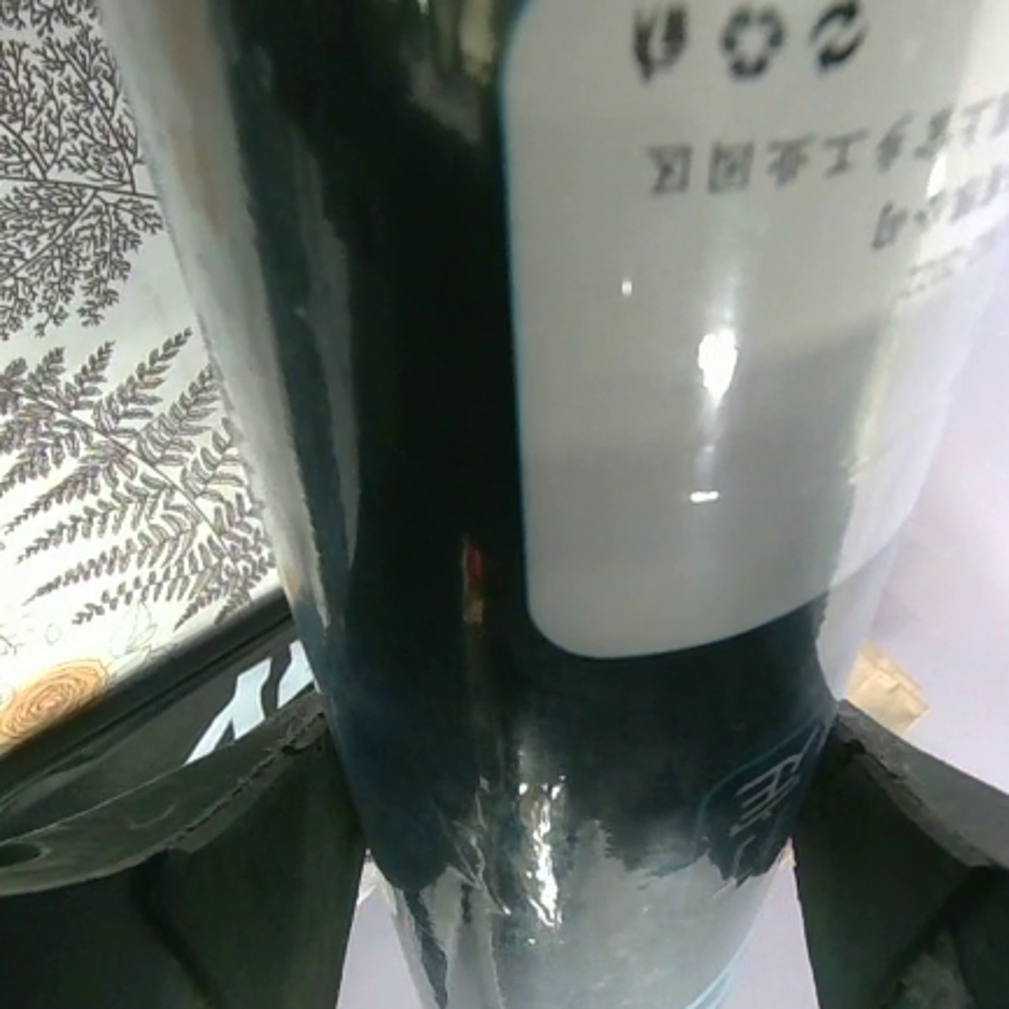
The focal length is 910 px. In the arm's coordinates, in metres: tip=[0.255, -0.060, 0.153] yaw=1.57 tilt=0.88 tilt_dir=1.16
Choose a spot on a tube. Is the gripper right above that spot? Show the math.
Tube: at (607, 697)
Where the gripper would land: (67, 224)
Error right in the picture ≈ -0.012 m (as if seen from straight overhead; perspective puts the point's pixel right of the landing spot)
Error up in the picture ≈ 0.064 m (as if seen from straight overhead; perspective puts the point's pixel below the landing spot)
Picture right, in the arm's axes = (cos(yaw), sin(yaw)) = (cos(1.57), sin(1.57)) = (0.001, 1.000)
Picture up, in the arm's axes = (-sin(yaw), cos(yaw)) = (-1.000, 0.001)
Move = error right × picture right + error up × picture up = -0.012 × (0.001, 1.000) + 0.064 × (-1.000, 0.001) = (-0.064, -0.012) m
Goal = tip + move = (0.255, -0.060) + (-0.064, -0.012) = (0.191, -0.072) m
Distance to move = √((-0.064)² + (-0.012)²) = 0.065 m
Lined up (within 0.02 m)? 0.065 ≥ 0.02, so no
